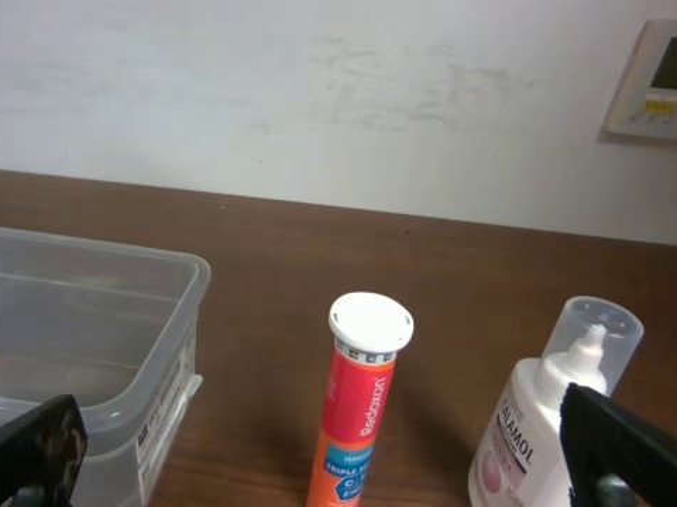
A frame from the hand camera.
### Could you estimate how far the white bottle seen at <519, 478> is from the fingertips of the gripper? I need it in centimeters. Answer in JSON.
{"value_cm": 17.8}

